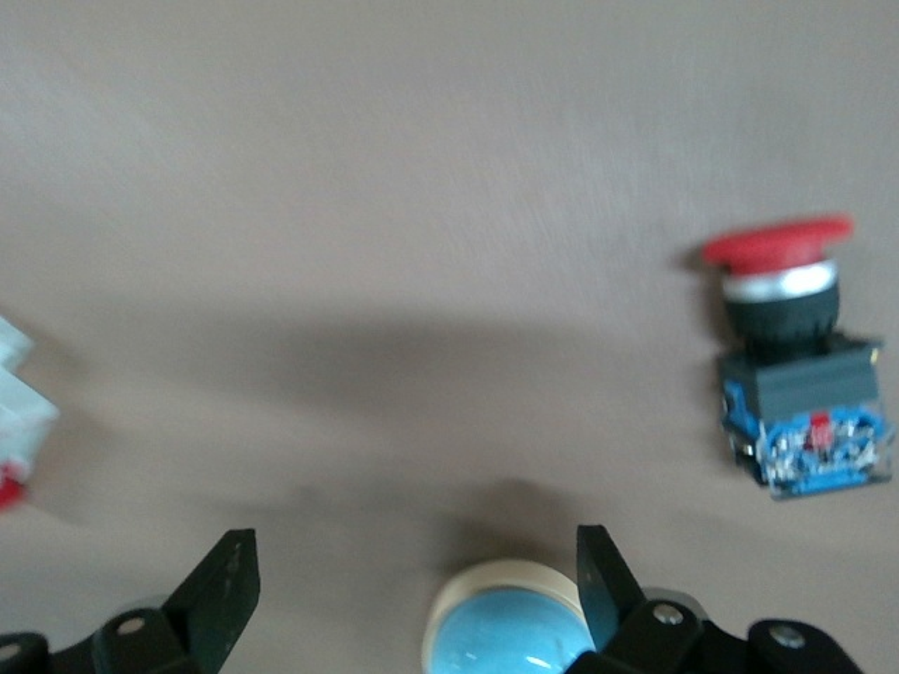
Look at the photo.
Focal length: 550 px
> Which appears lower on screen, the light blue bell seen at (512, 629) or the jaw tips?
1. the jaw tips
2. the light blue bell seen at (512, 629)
2
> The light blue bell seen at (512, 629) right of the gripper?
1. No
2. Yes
2
